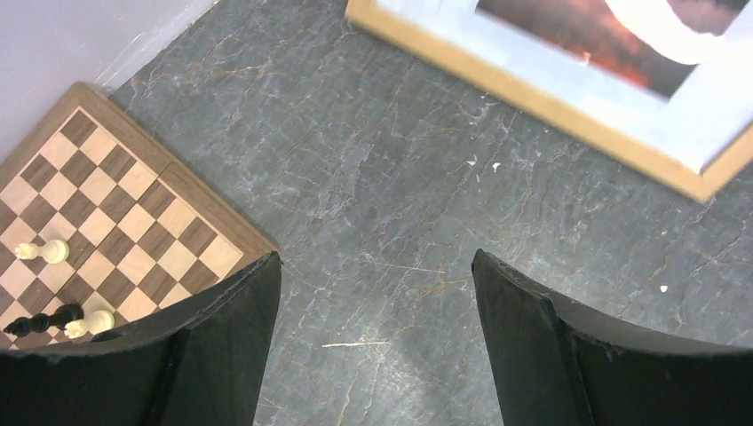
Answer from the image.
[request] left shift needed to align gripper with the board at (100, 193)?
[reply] Yes.
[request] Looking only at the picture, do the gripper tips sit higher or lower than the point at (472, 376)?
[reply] The gripper tips are higher in the picture.
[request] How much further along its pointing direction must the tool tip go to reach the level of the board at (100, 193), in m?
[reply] 0.187 meters along the approach axis.
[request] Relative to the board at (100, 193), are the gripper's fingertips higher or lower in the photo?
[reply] In the photo, the gripper's fingertips appear lower than the board at (100, 193).
